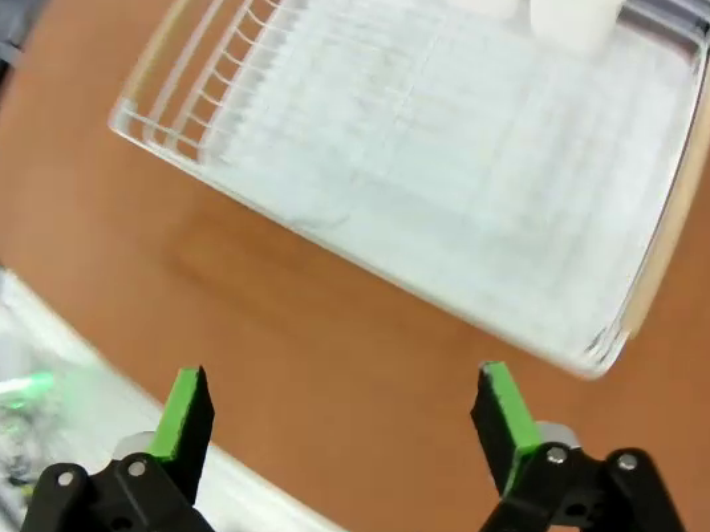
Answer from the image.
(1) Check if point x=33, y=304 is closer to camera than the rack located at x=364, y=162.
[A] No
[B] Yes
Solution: A
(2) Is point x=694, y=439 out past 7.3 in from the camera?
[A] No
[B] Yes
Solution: B
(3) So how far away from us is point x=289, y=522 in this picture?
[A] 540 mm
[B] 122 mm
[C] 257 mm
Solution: A
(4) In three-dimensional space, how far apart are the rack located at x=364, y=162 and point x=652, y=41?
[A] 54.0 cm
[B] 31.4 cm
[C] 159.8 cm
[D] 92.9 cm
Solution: B
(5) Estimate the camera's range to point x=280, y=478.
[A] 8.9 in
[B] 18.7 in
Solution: B
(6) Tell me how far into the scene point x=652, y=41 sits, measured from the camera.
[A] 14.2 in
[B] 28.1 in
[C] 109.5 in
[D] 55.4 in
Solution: A
